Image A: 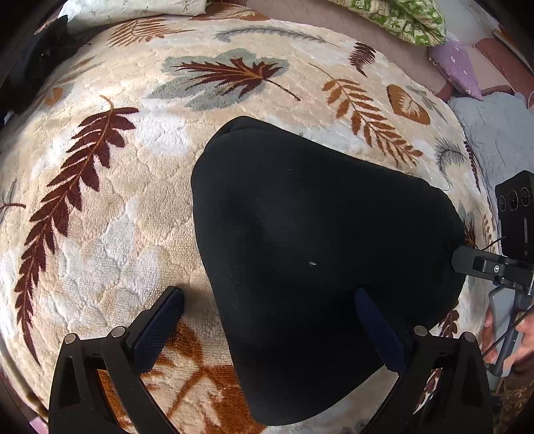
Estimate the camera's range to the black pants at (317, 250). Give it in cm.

around 11.6 centimetres

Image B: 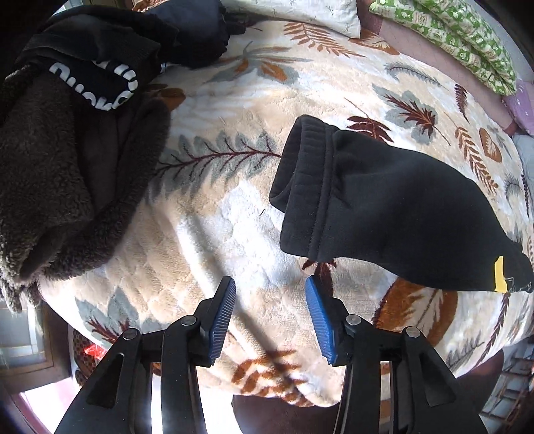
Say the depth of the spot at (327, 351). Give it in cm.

around 7.1 centimetres

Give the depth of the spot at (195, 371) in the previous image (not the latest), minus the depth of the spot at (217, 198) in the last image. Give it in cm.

-6.6 centimetres

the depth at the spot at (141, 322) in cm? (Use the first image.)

around 7.3 centimetres

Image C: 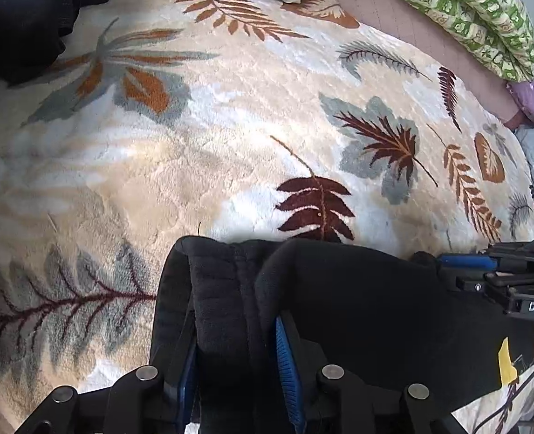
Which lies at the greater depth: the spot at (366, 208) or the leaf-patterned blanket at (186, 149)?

the spot at (366, 208)

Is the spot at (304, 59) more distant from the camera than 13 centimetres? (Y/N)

Y

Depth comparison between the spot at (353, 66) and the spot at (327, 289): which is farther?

the spot at (353, 66)

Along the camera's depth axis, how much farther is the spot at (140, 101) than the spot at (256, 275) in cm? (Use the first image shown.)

around 3.4 centimetres

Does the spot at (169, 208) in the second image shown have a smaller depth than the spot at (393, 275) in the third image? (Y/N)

Y

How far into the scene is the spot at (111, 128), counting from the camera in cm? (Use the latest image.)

around 15.7 centimetres

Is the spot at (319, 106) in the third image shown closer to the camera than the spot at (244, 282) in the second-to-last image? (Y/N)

N

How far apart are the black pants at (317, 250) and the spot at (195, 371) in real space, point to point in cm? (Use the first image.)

around 11.1 centimetres

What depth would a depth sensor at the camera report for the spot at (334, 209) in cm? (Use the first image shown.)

around 12.2 centimetres

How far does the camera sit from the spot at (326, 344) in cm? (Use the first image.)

around 10.5 centimetres

